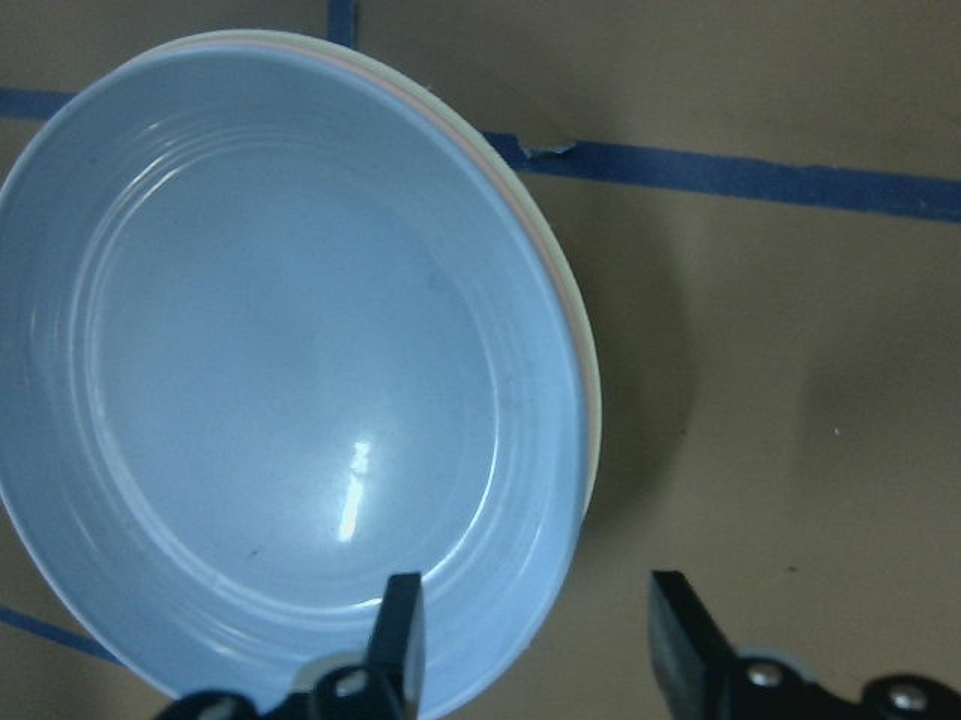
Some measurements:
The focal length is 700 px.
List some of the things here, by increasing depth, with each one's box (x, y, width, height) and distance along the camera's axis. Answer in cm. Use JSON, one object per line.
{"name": "blue tape", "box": [0, 88, 961, 136], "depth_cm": 16.8}
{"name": "light blue plate", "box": [0, 32, 599, 686], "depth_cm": 22.9}
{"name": "blue tape", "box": [0, 606, 123, 58], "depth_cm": 32.3}

